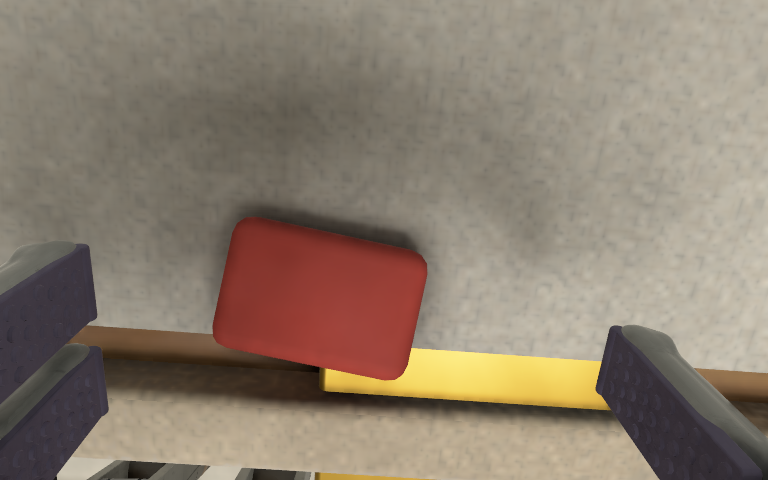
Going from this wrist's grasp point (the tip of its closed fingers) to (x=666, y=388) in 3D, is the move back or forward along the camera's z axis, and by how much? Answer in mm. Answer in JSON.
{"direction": "back", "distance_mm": 24}

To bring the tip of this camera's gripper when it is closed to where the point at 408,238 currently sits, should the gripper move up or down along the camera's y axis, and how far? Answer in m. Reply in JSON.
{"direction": "up", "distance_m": 0.025}

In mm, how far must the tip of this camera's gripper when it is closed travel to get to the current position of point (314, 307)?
29

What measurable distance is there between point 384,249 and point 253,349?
0.05 meters

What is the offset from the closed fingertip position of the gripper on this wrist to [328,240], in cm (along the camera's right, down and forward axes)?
(-0.9, -2.5, 2.7)

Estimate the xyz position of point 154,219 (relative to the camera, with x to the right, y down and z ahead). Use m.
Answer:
(-0.071, -0.006, 0.166)

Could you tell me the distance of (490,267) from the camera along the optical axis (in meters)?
0.17

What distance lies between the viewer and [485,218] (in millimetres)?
167

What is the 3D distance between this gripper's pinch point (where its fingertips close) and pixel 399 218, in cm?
5.0

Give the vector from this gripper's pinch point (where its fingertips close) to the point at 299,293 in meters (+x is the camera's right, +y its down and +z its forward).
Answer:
(-0.018, -0.010, 0.025)

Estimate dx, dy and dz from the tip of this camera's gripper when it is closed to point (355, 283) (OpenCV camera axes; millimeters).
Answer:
(-1, -12, 25)

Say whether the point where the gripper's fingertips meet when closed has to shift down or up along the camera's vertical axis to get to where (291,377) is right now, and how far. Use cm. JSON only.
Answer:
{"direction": "down", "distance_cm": 2.4}

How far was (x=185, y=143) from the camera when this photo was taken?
15.8 cm

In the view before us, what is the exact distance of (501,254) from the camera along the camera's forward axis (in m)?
0.17

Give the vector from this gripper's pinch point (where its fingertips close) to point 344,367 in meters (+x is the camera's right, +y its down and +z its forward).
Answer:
(-0.005, 0.012, 0.027)

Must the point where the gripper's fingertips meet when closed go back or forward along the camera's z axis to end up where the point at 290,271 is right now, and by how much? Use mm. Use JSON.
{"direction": "forward", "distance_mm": 25}

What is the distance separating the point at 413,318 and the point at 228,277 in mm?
55

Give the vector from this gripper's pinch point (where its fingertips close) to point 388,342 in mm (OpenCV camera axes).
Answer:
(8, 5, 26)

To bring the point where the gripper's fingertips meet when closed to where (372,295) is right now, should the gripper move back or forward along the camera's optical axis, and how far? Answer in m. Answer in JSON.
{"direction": "forward", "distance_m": 0.026}

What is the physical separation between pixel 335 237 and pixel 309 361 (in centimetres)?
3.7
